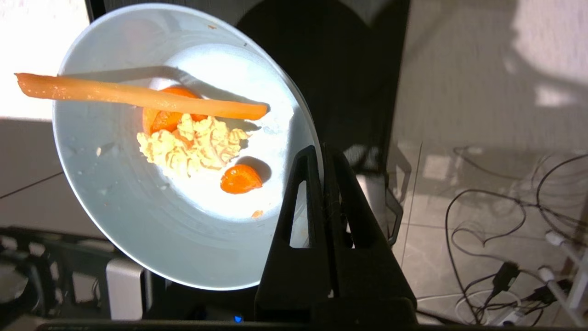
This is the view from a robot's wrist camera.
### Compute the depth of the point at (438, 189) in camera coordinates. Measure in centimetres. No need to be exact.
112

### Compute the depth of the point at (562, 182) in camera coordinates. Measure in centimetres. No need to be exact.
101

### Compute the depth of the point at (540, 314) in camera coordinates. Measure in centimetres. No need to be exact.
120

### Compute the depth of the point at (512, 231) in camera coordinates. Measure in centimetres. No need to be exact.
111

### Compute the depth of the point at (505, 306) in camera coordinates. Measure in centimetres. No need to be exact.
124

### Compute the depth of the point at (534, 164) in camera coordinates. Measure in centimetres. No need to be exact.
101

